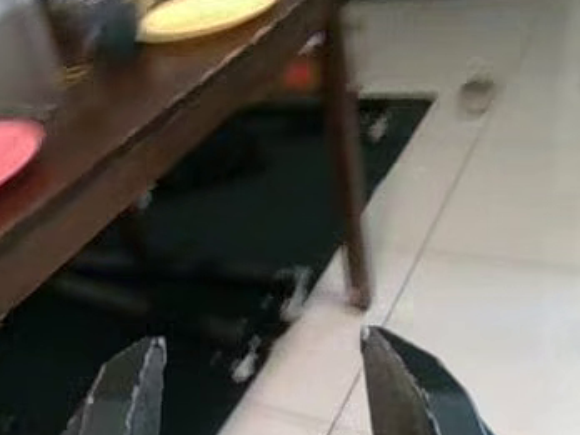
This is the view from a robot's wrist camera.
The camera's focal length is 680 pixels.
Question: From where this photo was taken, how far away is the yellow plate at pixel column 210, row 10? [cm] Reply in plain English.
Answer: The camera is separated from the yellow plate at pixel column 210, row 10 by 93.7 cm.

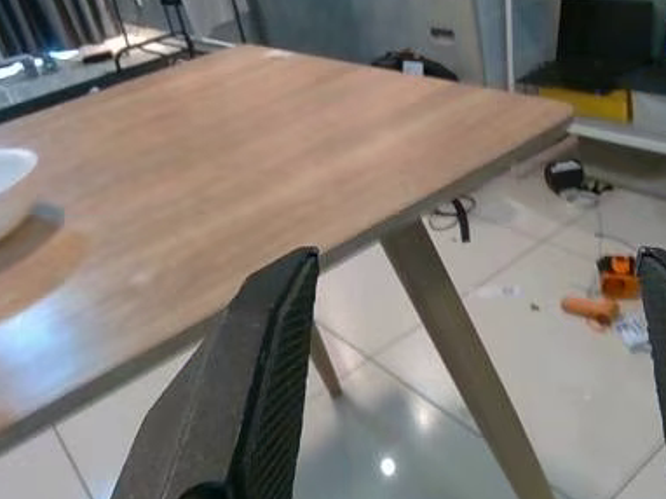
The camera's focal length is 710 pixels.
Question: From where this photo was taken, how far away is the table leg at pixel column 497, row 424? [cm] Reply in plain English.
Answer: The camera is separated from the table leg at pixel column 497, row 424 by 72.9 cm.

